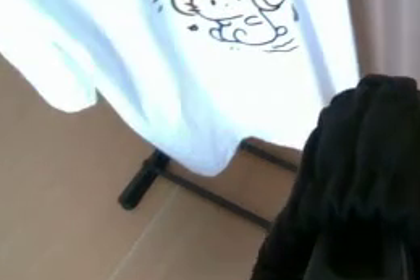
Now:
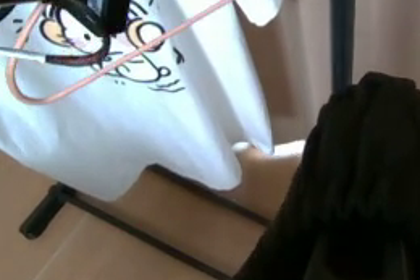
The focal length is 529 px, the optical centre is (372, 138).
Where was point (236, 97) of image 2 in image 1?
[332, 60]
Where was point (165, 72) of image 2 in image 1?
[282, 31]
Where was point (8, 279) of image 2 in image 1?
[109, 247]
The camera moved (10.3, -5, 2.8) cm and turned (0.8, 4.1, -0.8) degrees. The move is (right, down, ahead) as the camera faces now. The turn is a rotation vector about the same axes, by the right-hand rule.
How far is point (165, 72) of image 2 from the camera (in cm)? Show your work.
In image 1: (282, 31)
Lens distortion: small
Without the rotation = (282, 31) rotated by (-0.8, -4.1, 0.8) degrees = (244, 36)
Parallax in x = 244 - 165 = 79 px
Pixels from centre = 244 - 372 = -128 px
Depth = (focal length * move right - pixels from centre * move ahead) / parallax = (529 * 10.3 - (-128) * 2.8) / 79 = (5448.7 - (-358.4)) / 79 = 5807.1 / 79 = 73.5 cm
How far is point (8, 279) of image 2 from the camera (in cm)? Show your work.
In image 1: (109, 247)
Lens distortion: too large to triangulate
Estimated depth: about 121.3 cm
